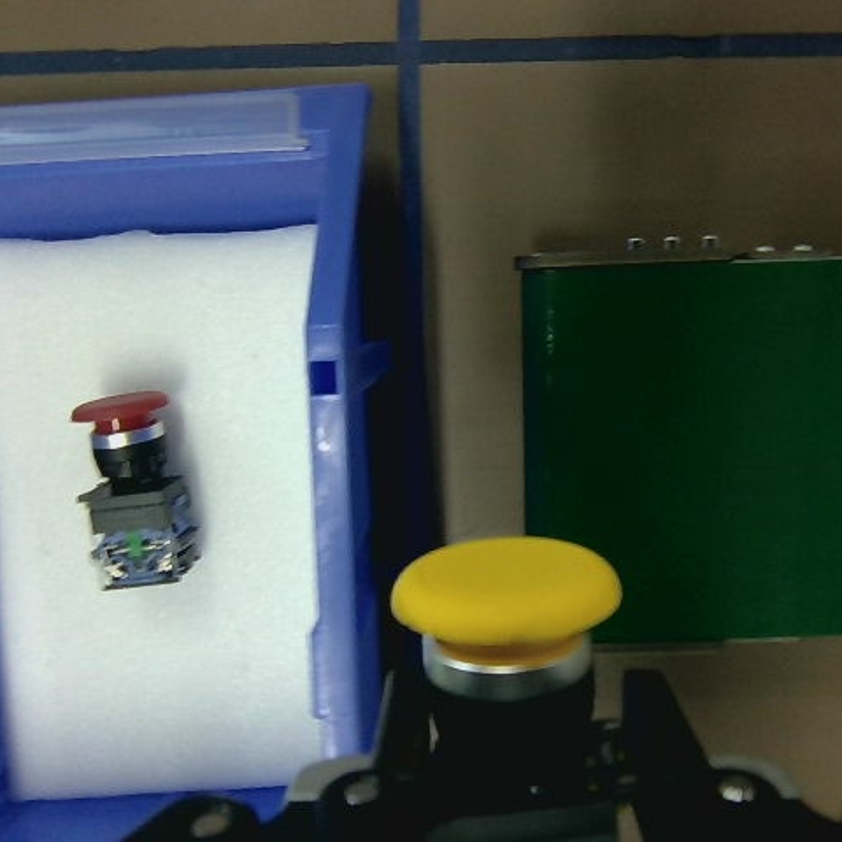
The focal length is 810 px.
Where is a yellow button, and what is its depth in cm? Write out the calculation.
Location: (495, 592)
Opposite edges: (393, 592), (620, 592)
Size in the image = 620 − 393 = 227 px
Actual size ≈ 4.1 cm
Depth = focal length × actual size ÷ size in the image = 810 × 4.1 ÷ 227 = 14.6 cm
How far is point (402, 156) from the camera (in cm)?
37.3
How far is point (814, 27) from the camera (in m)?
0.36
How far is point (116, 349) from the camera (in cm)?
35.7
